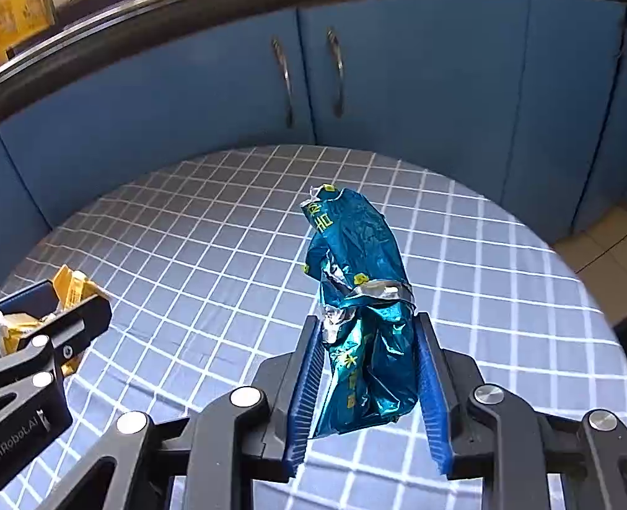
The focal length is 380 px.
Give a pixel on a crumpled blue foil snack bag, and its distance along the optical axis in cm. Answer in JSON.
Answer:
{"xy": [361, 303], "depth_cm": 11.0}

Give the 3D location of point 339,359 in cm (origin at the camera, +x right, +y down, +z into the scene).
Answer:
(0.7, 2.9, 10.5)

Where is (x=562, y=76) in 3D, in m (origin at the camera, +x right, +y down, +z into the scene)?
(0.459, -0.333, 0.545)

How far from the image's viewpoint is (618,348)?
18.5 cm

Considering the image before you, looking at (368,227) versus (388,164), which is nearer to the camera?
(368,227)

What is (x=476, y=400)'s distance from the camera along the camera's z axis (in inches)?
2.86

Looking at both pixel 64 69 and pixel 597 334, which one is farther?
pixel 64 69

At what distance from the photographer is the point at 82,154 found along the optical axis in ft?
1.220

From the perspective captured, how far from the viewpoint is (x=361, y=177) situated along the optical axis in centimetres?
34.8

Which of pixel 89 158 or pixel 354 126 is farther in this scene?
pixel 354 126

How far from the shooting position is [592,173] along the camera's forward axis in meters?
0.802

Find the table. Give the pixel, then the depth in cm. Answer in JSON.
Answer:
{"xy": [181, 241], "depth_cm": 32.6}

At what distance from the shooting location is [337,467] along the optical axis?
0.183 metres

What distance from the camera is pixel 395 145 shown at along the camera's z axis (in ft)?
1.730

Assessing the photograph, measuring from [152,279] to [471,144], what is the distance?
52.8 centimetres

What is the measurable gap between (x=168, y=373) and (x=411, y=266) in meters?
0.187

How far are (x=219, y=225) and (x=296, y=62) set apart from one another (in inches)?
8.37

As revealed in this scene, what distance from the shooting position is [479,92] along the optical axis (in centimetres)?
51.2

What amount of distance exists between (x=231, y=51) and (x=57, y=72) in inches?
7.74
